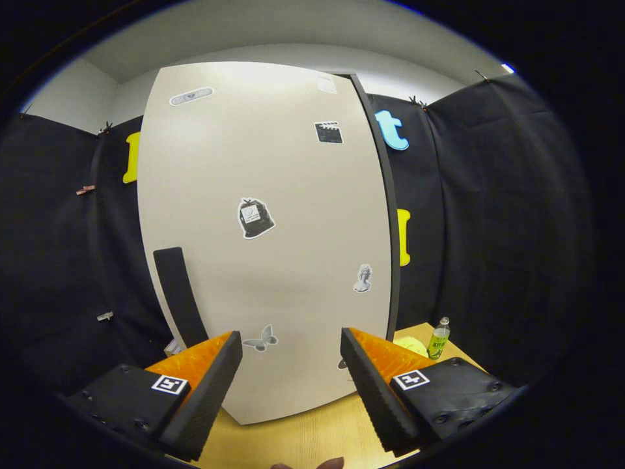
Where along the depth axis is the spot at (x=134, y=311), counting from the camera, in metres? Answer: ~0.591 m
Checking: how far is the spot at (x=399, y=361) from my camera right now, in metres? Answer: ~0.088 m
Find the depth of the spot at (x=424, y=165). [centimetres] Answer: ~91.9 cm
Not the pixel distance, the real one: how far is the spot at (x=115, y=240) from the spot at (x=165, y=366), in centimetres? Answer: ~87.1 cm
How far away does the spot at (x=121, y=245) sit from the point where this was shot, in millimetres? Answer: ~591 mm
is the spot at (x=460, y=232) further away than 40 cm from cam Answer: yes
